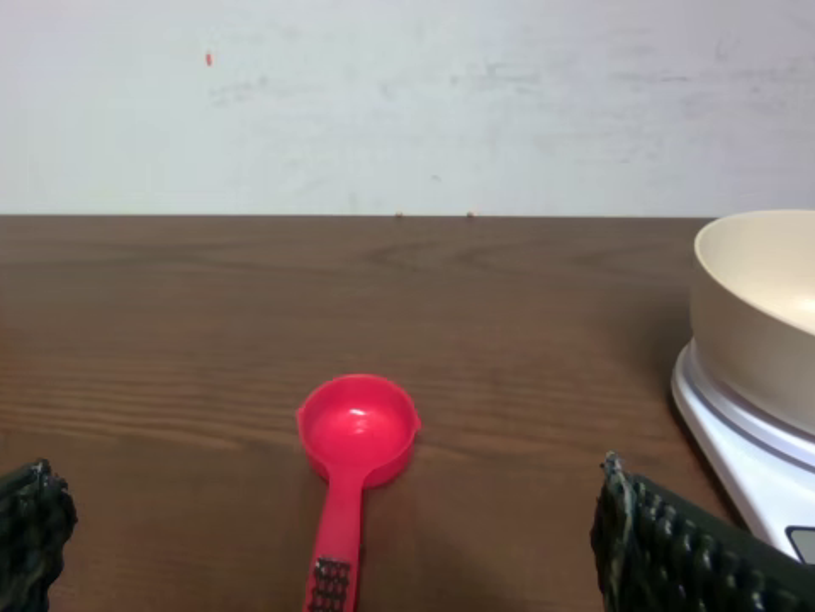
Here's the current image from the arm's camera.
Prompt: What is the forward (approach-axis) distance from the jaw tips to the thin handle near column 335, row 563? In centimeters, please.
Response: 9.8 centimeters

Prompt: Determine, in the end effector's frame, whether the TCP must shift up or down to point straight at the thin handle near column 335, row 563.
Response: Down

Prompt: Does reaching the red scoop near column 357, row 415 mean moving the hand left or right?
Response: Right

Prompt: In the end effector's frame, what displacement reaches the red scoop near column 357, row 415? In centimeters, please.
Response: 1.2 centimeters right / 12.4 centimeters down / 18.7 centimeters forward

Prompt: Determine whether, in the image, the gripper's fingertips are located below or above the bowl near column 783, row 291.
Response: Below

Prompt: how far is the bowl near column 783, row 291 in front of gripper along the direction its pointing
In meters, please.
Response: 0.243 meters

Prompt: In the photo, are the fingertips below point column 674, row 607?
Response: No

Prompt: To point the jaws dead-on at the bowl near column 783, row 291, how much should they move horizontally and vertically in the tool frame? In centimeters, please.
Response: 28.1 centimeters right / 7.0 centimeters down

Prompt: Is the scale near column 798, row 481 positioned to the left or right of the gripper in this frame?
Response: Right

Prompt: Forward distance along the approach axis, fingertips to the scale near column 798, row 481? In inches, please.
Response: 5.0 inches

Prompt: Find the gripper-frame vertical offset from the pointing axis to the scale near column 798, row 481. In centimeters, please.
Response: 11.9 centimeters down

